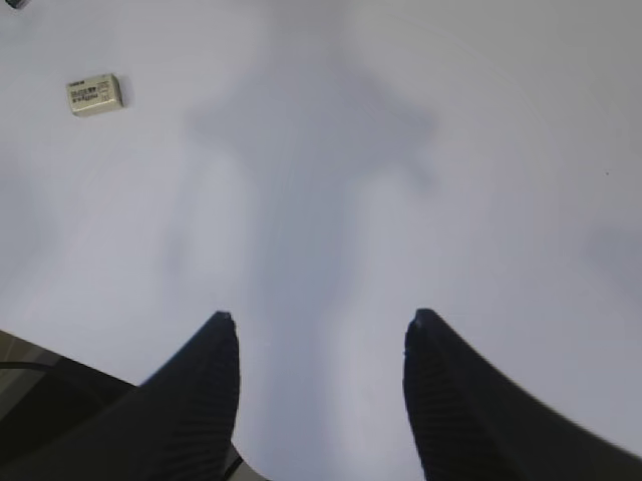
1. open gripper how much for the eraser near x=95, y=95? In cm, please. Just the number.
2.4
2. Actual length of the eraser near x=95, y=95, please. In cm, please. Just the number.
3.7
